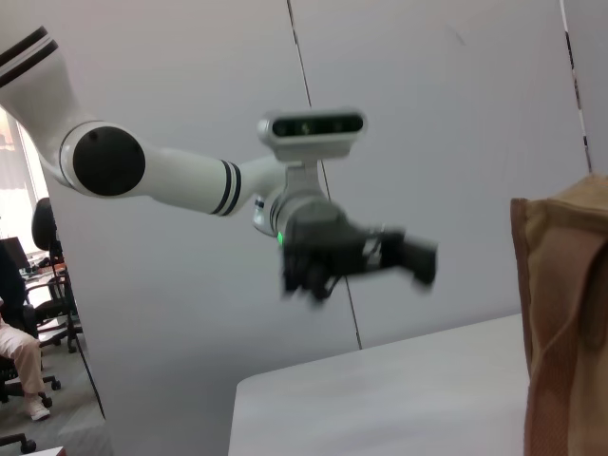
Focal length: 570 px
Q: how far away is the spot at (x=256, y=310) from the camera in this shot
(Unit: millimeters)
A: 860
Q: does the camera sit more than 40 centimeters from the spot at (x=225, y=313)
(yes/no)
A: yes
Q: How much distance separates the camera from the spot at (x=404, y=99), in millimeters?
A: 860
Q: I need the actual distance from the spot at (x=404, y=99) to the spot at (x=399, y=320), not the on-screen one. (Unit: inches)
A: 13.2
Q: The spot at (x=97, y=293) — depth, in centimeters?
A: 83.6
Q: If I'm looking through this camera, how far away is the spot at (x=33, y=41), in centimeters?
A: 43.2
